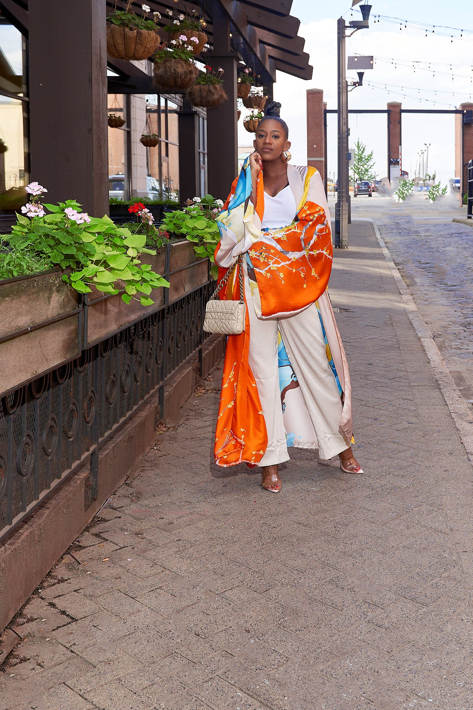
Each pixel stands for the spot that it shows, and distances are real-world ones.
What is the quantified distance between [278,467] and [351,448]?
0.63m

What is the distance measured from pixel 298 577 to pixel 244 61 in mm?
12061

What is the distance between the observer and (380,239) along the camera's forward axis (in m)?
25.4

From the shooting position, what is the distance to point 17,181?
30.4 ft

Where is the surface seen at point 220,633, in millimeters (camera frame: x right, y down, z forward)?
(-59, 1028, 2896)

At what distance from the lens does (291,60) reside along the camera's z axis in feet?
51.0

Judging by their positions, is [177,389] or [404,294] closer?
[177,389]

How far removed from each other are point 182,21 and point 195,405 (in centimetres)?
569

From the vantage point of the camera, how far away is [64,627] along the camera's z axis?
115 inches

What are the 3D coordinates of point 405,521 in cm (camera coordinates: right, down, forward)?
(86, 84, 398)

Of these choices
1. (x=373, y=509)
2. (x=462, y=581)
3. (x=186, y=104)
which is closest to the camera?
(x=462, y=581)

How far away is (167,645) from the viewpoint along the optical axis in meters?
2.81

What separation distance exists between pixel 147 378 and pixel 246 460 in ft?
3.47

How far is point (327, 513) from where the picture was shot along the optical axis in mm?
4070

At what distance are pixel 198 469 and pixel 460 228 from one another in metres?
27.5

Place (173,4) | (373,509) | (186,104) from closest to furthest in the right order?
(373,509) → (173,4) → (186,104)

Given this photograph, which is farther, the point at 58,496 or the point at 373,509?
the point at 373,509

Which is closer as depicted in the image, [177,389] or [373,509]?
[373,509]

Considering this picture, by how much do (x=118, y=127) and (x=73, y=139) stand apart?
10525 millimetres

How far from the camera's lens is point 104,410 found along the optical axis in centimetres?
411

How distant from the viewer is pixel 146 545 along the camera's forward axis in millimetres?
3666

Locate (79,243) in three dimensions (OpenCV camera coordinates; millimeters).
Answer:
(-678, -479, 3387)

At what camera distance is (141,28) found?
774 centimetres
